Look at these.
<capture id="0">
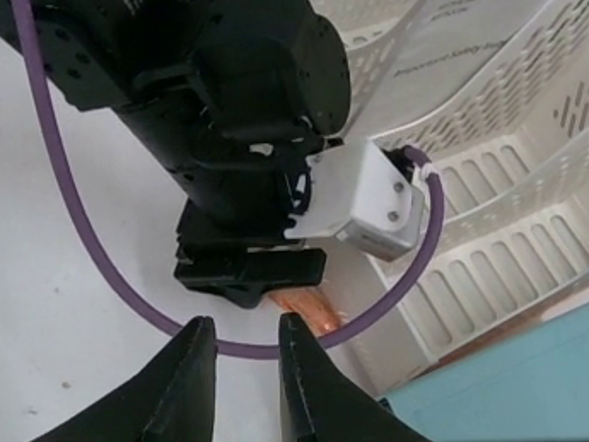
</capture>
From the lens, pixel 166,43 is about 30.9 cm away.
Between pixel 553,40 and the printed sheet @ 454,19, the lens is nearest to the printed sheet @ 454,19.
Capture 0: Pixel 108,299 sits 48.3 cm from the camera.
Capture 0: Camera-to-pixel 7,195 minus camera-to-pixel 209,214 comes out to 10.3 cm.
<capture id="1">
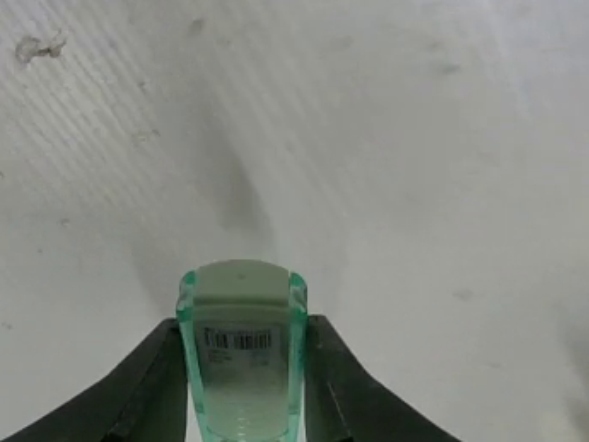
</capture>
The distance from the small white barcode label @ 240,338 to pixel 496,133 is 8.0 cm.
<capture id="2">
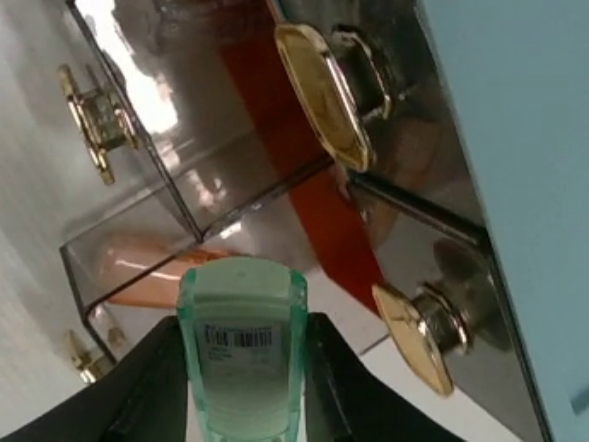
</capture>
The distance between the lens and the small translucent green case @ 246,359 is 13.5 cm.
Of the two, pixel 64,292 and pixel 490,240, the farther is pixel 64,292.
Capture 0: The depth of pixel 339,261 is 48.3 cm.
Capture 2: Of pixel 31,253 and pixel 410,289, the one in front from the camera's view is pixel 410,289.
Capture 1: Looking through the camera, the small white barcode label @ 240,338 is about 13.8 cm away.
